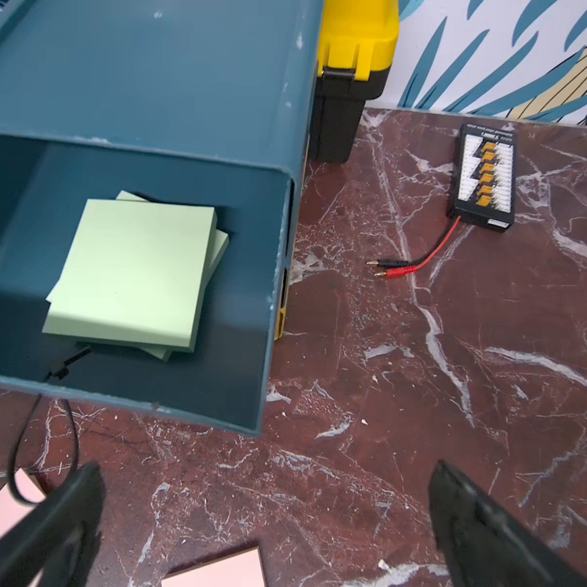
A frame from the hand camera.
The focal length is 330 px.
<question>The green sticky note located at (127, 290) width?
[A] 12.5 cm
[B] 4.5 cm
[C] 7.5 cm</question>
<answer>C</answer>
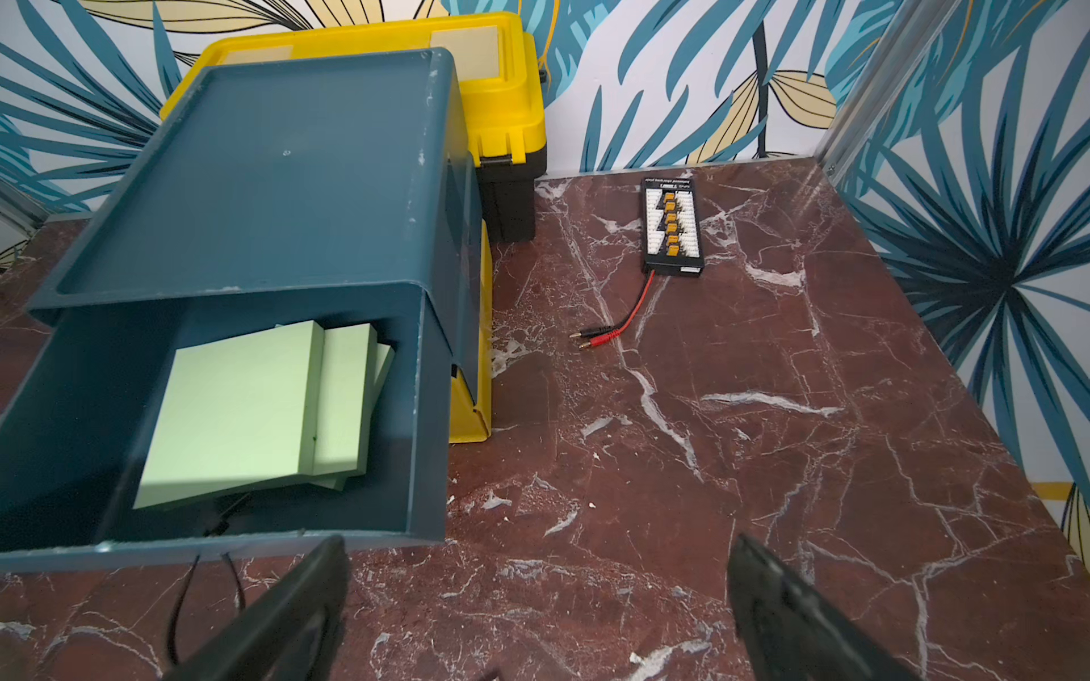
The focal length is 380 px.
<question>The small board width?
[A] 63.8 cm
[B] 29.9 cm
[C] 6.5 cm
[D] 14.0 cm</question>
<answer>C</answer>
